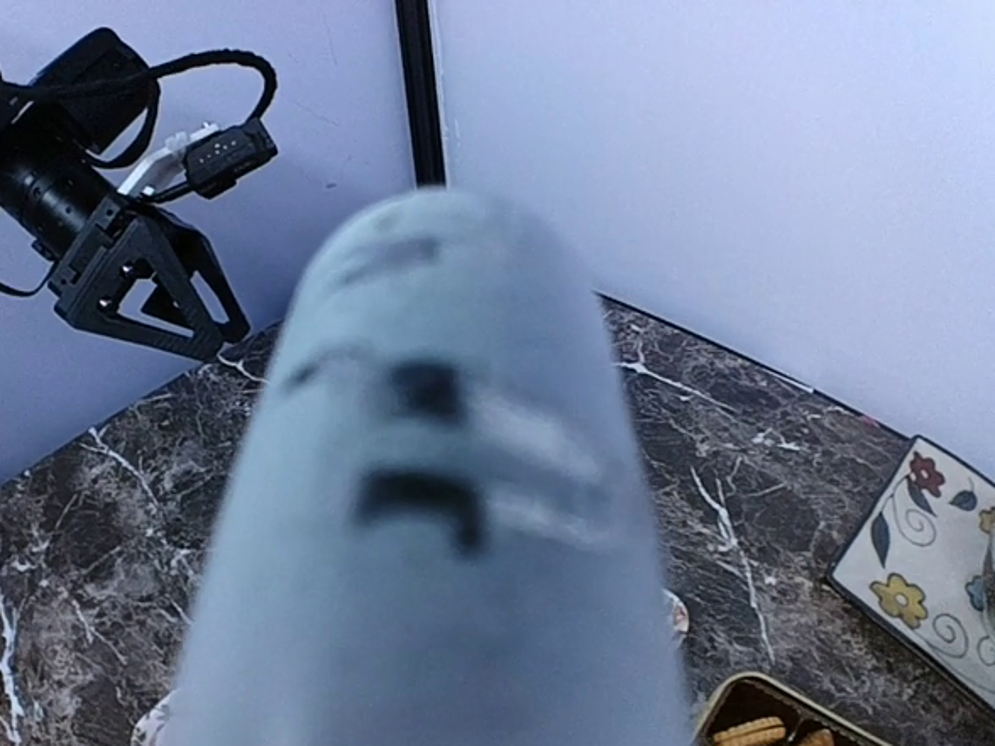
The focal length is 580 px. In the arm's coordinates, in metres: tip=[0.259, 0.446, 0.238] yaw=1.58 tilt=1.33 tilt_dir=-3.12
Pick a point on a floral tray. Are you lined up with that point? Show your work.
Floral tray: pixel (911, 565)
Going straight down, the gripper lands: below the image
Error right in the image ≈ 0.324 m
Error up in the image ≈ 0.129 m
Image right, in the arm's axes = (cos(yaw), sin(yaw)) = (cos(1.58), sin(1.58)) = (-0.009, 1.000)
Image up, in the arm's axes = (-sin(yaw), cos(yaw)) = (-1.000, -0.009)
Move = error right × image right + error up × image up = 0.324 × (-0.009, 1.000) + 0.129 × (-1.000, -0.009) = (-0.132, 0.323) m
Target = tip + move = (0.259, 0.446) + (-0.132, 0.323) = (0.127, 0.769) m
Length of the move = √((-0.132)² + 0.323²) = 0.349 m
Lined up (within 0.02 m)? 0.349 ≥ 0.02, so no
